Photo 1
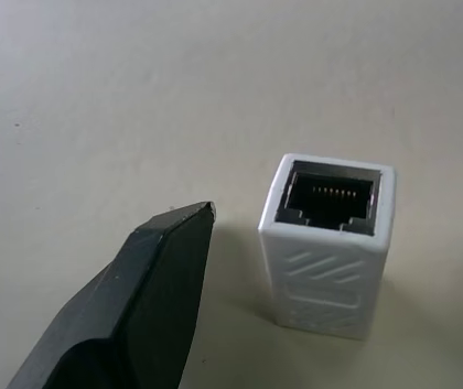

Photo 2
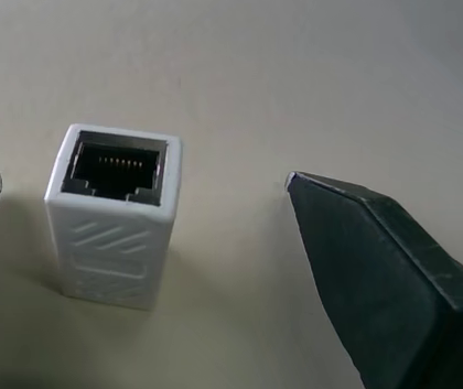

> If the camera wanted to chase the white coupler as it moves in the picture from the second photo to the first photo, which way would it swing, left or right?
Right
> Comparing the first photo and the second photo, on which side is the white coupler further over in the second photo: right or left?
Left
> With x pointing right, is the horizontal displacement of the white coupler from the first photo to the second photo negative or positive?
Negative
